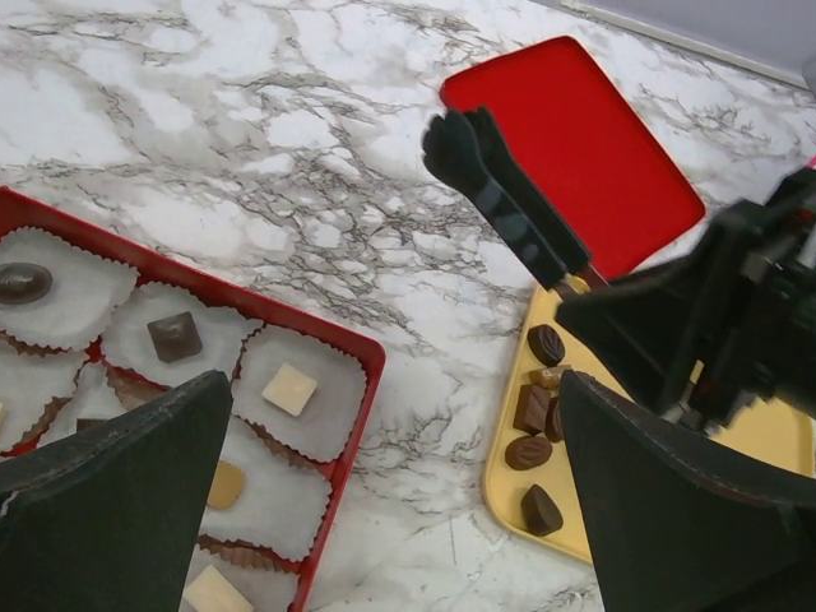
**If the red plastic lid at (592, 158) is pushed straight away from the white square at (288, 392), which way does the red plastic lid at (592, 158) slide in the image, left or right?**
right

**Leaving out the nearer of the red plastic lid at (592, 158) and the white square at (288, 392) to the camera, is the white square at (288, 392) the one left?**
no

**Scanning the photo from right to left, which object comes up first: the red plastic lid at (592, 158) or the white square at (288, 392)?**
the red plastic lid

